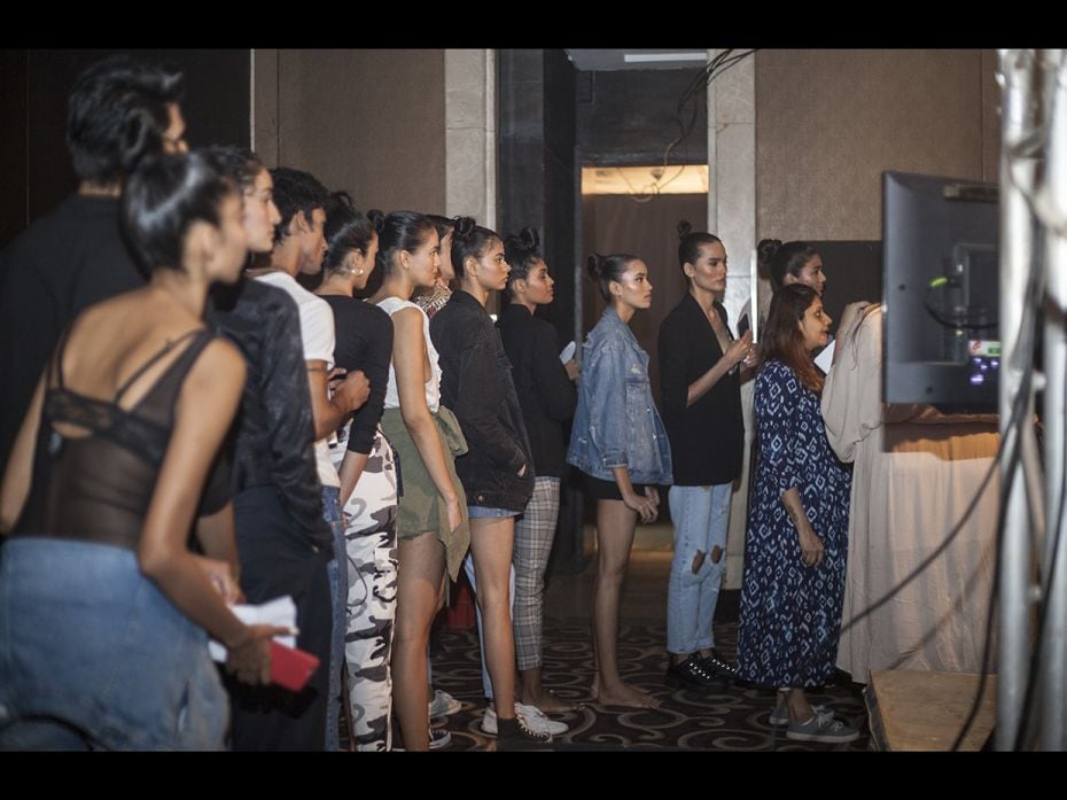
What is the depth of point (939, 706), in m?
2.867
